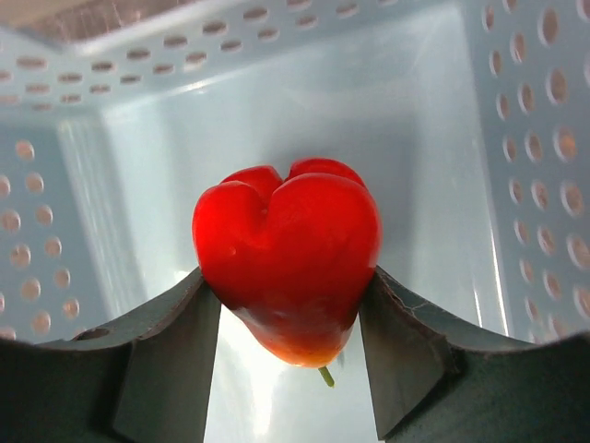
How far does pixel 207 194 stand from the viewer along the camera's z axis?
0.113 metres

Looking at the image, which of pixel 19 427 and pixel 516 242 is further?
pixel 516 242

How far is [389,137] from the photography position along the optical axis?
151mm

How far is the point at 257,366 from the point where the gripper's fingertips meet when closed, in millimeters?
64

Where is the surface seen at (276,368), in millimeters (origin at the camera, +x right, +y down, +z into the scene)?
(-9, 72, 177)

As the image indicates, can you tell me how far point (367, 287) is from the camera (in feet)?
0.404

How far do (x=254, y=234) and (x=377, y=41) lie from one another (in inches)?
3.83

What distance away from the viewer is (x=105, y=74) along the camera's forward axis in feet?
0.451

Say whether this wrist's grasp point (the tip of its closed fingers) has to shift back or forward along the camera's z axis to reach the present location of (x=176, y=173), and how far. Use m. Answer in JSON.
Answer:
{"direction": "forward", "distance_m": 0.019}

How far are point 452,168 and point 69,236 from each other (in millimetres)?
176

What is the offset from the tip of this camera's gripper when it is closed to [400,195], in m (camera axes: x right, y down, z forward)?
(0.047, -0.029, 0.004)

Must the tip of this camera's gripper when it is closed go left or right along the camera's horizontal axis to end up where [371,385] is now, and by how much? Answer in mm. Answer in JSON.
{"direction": "right", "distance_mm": 28}

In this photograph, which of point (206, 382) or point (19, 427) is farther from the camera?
point (206, 382)

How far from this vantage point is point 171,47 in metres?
0.136

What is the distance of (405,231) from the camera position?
6.15 inches

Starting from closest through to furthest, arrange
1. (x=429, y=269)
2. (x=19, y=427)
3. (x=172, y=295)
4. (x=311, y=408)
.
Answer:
(x=19, y=427), (x=172, y=295), (x=429, y=269), (x=311, y=408)

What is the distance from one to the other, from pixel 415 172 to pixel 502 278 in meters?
0.059

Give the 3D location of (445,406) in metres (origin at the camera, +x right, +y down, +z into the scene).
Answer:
(0.027, 0.033, 0.064)

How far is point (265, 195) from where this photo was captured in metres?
0.114

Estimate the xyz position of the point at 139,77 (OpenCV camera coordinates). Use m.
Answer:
(-0.064, -0.060, 0.148)

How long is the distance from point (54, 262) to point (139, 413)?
12.3cm

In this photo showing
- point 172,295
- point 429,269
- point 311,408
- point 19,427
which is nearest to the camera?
point 19,427

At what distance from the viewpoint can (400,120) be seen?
0.488 ft

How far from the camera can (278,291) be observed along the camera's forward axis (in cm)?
10.8

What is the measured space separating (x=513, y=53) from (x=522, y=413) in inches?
4.45

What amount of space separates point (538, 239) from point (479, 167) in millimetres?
36

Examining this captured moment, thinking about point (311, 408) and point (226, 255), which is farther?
point (311, 408)
